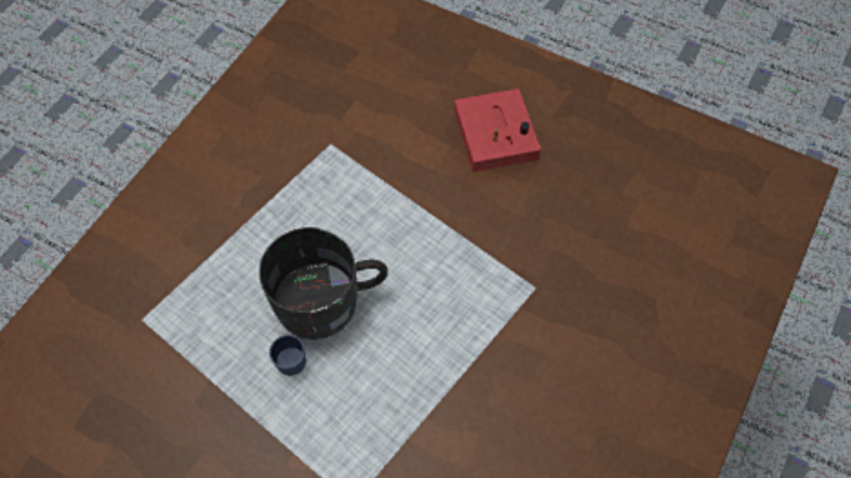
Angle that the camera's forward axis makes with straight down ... 30°
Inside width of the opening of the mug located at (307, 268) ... 0.096 metres
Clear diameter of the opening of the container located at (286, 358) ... 0.034 metres
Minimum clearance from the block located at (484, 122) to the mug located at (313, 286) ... 0.187 metres
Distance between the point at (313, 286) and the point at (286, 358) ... 0.089 metres
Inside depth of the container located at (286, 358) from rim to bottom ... 0.027 metres
